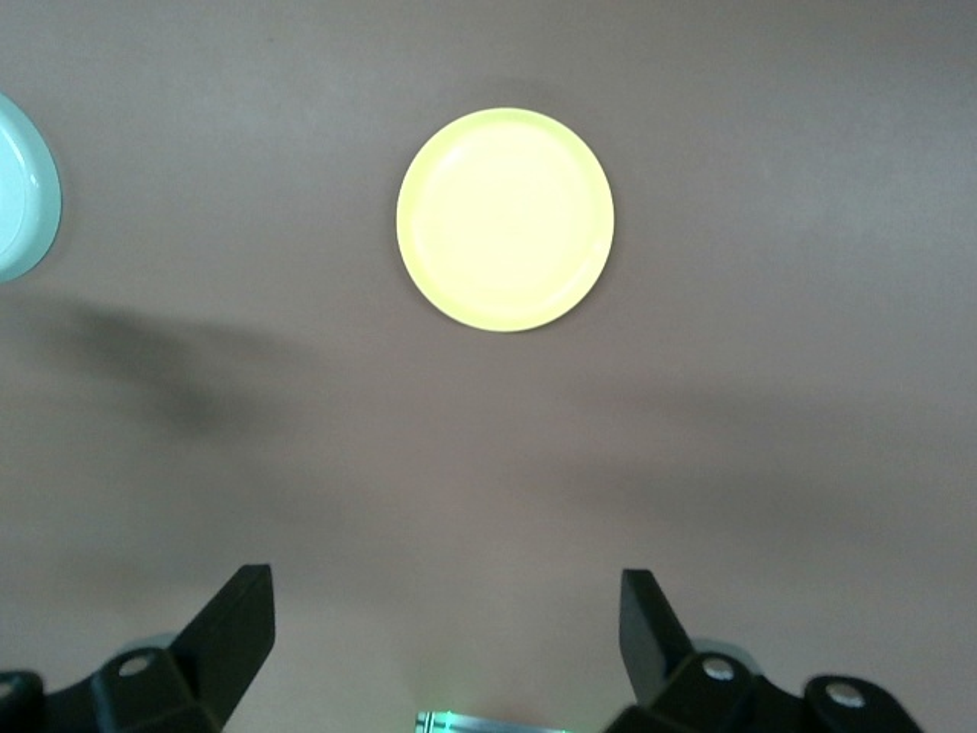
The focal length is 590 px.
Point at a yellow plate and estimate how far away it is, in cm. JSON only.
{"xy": [507, 217], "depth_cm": 51.3}
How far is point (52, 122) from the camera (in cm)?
51.7
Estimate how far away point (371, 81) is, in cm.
49.7
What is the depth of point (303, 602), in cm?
62.0
